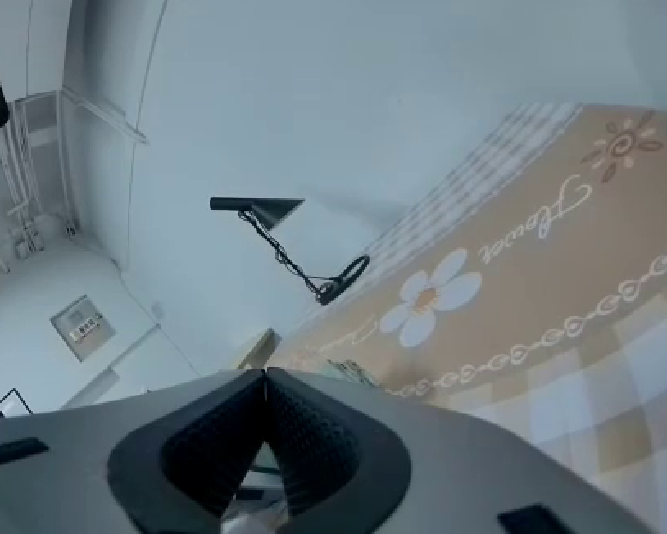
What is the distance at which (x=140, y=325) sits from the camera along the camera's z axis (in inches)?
81.05

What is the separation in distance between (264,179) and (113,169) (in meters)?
1.365

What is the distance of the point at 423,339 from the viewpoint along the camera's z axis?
0.319m

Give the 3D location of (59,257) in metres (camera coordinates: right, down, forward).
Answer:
(-2.943, -0.039, 1.659)

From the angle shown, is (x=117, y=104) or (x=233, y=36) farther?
(x=117, y=104)

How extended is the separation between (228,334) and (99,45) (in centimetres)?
234.8

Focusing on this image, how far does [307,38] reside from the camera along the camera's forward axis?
25.15 inches

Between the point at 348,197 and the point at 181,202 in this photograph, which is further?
the point at 181,202

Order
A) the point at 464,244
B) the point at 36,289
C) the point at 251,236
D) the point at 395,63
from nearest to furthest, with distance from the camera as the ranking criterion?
the point at 464,244, the point at 395,63, the point at 251,236, the point at 36,289

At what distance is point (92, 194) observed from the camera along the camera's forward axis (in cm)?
152.4

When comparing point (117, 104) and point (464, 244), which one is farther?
point (117, 104)

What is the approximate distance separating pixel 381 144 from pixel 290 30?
0.510 metres

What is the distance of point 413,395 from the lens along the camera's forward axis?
10.17 inches

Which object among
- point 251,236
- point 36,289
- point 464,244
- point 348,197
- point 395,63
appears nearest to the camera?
point 464,244

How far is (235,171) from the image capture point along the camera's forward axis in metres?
1.011

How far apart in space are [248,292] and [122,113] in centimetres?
142.7

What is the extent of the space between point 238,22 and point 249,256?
1.093m

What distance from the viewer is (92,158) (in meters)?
1.272

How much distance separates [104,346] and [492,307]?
286.1 cm

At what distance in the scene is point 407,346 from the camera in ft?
1.100

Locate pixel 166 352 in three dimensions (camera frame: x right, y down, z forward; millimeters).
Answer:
(-1689, 952, 2135)

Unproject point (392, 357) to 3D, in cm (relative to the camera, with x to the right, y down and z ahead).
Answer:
(8.4, 12.4, 34.1)

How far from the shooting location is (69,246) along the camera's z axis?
1.785 m
